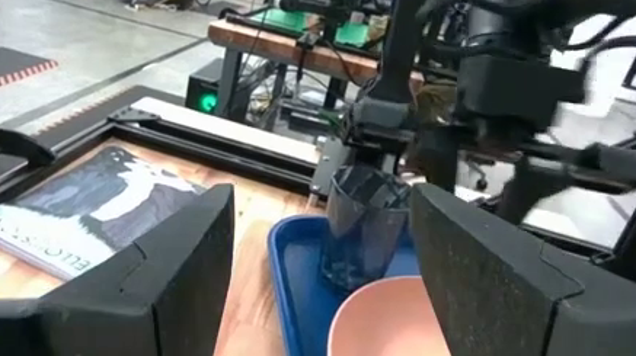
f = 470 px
| gap fingertips the tray located at (309, 301) | 14.9 in |
| gap fingertips the book | 17.3 in |
